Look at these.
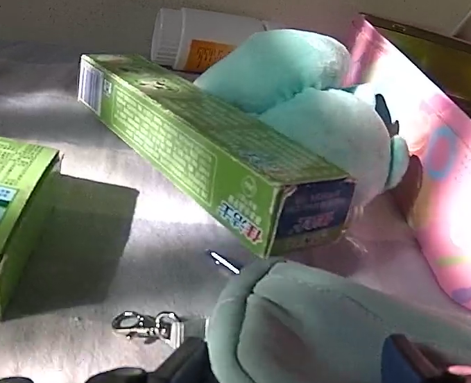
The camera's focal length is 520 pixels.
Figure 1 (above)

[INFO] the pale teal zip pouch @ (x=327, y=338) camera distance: 13.9 centimetres
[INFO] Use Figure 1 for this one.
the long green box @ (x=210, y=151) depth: 20.2 centimetres
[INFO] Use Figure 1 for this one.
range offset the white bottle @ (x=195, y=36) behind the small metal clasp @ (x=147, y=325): 20.1 centimetres
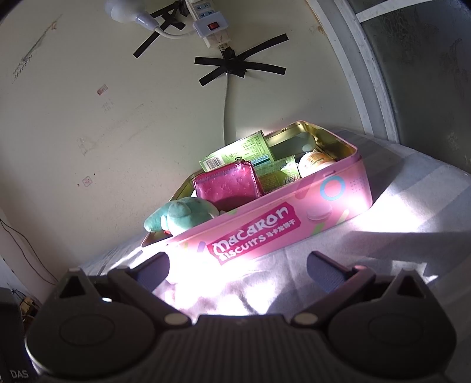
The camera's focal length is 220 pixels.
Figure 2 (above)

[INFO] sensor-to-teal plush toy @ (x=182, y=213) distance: 25.4 centimetres
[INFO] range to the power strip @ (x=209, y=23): 32.3 centimetres
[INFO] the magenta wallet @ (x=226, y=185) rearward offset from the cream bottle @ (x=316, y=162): 5.7 centimetres
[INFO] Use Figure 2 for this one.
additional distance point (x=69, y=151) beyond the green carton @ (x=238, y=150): 10.1 centimetres
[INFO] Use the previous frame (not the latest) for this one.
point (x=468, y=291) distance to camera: 21.4 centimetres
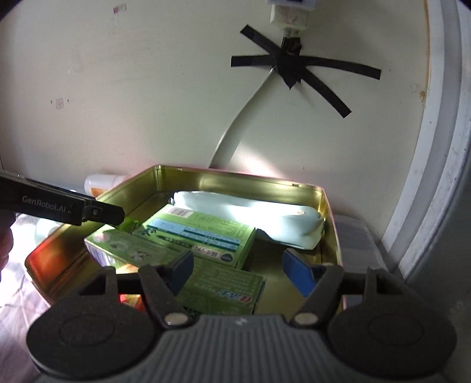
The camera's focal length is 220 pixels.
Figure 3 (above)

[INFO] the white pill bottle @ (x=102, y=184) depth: 37.4 centimetres
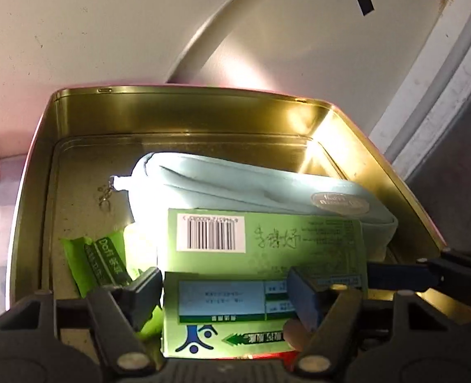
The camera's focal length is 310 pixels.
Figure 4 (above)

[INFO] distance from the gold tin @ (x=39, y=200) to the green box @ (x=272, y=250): 15.7 centimetres
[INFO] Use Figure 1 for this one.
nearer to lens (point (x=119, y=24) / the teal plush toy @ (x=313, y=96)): the teal plush toy @ (x=313, y=96)
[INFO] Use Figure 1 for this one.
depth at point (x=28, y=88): 31.9 centimetres
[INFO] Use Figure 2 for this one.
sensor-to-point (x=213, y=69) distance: 42.4 centimetres
